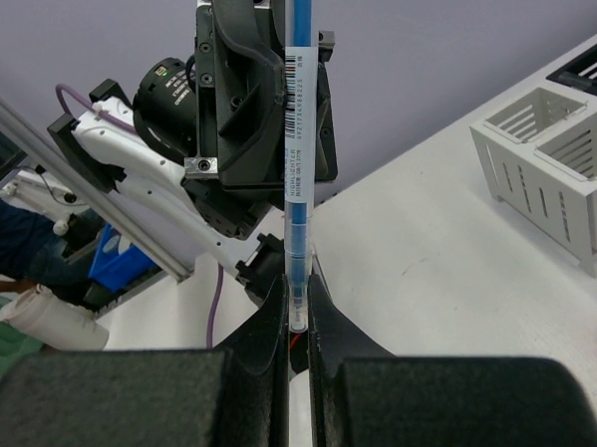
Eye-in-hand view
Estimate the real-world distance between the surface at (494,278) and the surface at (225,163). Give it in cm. 41.9 cm
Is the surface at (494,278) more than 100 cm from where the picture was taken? nope
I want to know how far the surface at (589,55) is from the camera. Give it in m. 0.466 m
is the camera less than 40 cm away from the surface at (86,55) nope
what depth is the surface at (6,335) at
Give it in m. 2.111 m
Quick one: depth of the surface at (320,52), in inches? 8.9 in
